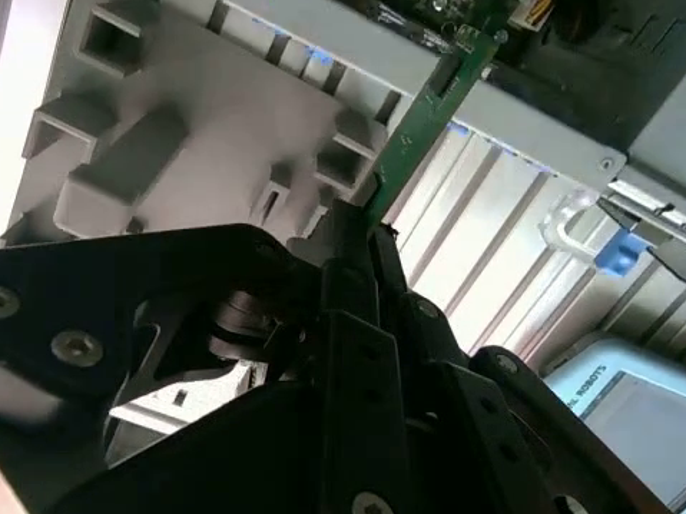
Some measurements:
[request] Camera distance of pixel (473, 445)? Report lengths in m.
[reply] 0.085 metres
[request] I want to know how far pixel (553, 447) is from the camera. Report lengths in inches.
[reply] 4.3 inches
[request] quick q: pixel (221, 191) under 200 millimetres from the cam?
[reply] no
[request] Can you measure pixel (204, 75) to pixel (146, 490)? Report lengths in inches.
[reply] 12.9 inches
